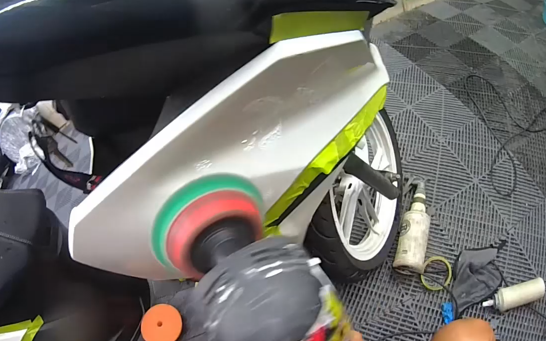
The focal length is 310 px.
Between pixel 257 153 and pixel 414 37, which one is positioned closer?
pixel 257 153

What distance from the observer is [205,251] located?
0.626 ft

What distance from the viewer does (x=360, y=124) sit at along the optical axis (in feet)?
0.89

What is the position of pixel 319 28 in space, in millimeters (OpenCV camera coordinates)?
(31, -88, 175)

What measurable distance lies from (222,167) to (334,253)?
0.42m

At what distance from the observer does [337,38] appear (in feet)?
0.60

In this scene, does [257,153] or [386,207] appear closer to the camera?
[257,153]

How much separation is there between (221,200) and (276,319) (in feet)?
0.31

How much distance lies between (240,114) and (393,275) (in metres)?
0.76

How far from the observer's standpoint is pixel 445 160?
0.90 meters

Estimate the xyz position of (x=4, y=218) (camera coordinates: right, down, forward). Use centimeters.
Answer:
(-41.2, 7.0, 33.4)

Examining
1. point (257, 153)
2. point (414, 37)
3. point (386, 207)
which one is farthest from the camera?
point (414, 37)

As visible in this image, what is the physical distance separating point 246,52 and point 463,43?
56.72 inches

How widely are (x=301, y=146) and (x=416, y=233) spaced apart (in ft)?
2.08

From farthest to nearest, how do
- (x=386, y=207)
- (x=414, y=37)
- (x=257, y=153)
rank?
(x=414, y=37) > (x=386, y=207) > (x=257, y=153)

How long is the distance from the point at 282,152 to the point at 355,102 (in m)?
0.09

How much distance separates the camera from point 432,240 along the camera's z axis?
0.79 meters

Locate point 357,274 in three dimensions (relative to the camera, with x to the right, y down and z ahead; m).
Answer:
(0.192, 0.225, 0.631)

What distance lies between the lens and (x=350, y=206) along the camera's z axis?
0.67 meters

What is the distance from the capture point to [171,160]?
186mm

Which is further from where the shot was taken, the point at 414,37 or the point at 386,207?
the point at 414,37

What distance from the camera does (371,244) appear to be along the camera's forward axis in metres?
0.72

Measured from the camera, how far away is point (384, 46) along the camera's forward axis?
4.270 ft
